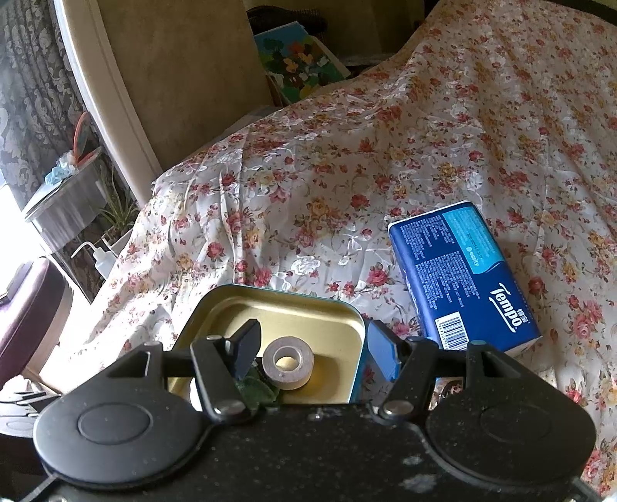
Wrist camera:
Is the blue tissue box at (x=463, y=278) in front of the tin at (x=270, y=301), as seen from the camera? Yep.
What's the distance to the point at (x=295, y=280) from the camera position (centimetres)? Roughly 34.0 centimetres.
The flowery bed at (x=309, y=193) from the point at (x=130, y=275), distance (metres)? Roughly 0.316 metres.
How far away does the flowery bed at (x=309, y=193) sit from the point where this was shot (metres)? Roughly 0.365 metres.
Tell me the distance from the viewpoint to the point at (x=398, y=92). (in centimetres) Roughly 46.7 centimetres.
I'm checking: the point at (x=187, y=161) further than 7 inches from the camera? Yep.
